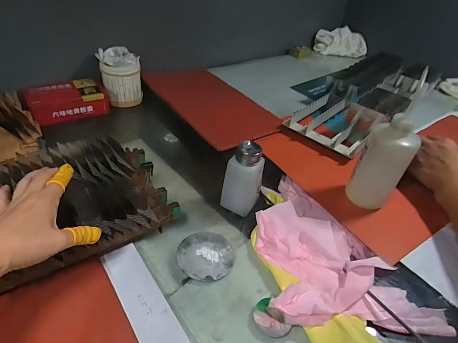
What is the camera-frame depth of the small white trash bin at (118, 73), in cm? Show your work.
Edge pixels: (119, 46), (119, 107)
Physical size across the view ≈ 15.6 cm
Size in pixels = 107 − 46 = 61 px
Focal length ≈ 300 px
Distance from the camera = focal length × physical size / size in pixels = 300 × 15.6 / 61 = 76.7 cm
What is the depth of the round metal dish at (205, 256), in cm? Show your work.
Edge pixels: (176, 256), (235, 256)
Physical size across the view ≈ 8.9 cm
Size in pixels = 235 − 176 = 59 px
Distance from the camera = focal length × physical size / size in pixels = 300 × 8.9 / 59 = 45.3 cm
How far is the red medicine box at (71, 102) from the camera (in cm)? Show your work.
Edge pixels: (27, 108), (107, 94)
Physical size across the view ≈ 18.9 cm
Size in pixels = √((107 − 27)² + (108 − 94)²) = 81 px
Distance from the camera = focal length × physical size / size in pixels = 300 × 18.9 / 81 = 70.0 cm
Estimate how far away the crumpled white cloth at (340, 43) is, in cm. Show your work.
Edge pixels: (314, 39), (366, 44)
Physical size across the view ≈ 20.5 cm
Size in pixels = √((366 − 314)² + (44 − 39)²) = 52 px
Distance from the camera = focal length × physical size / size in pixels = 300 × 20.5 / 52 = 118.3 cm
